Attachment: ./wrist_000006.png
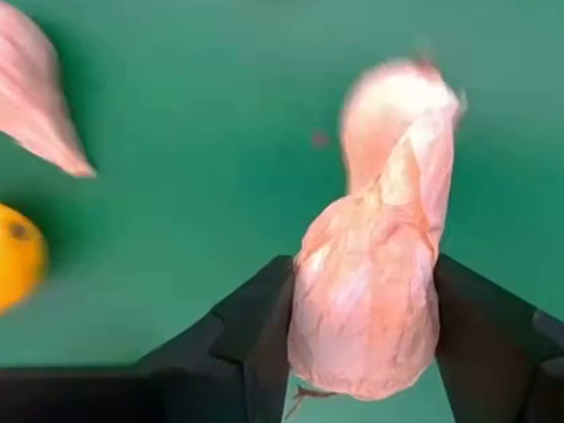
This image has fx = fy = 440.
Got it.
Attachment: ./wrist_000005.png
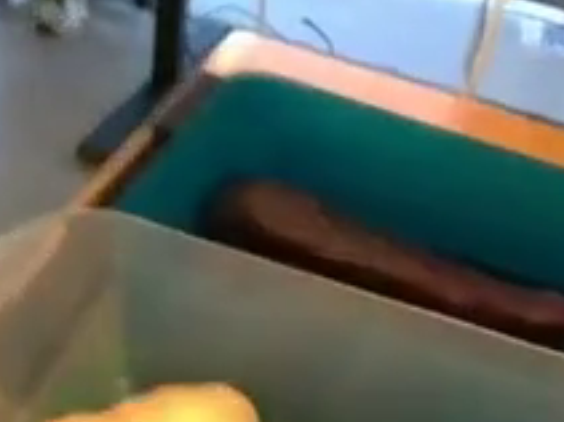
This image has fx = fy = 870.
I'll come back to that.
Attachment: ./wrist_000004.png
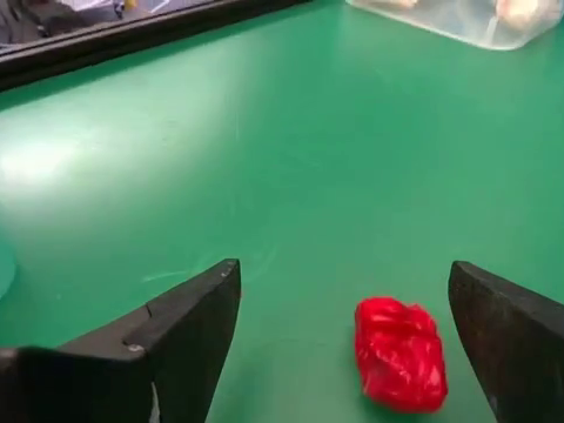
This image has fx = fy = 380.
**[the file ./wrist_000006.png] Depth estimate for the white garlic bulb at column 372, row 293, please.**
93 millimeters

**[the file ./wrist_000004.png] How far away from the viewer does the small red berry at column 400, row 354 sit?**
106 millimeters

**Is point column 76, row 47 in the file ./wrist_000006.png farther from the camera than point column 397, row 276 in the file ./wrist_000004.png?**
Yes

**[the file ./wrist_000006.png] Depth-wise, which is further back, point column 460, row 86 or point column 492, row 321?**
Point column 460, row 86

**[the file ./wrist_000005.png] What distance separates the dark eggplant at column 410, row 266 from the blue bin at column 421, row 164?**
40 millimeters

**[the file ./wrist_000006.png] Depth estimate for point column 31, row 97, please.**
163 millimeters

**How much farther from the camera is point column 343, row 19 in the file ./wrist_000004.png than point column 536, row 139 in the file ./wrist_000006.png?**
206 millimeters

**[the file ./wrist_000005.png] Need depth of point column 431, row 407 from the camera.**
246 millimeters

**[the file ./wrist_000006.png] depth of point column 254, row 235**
187 millimeters

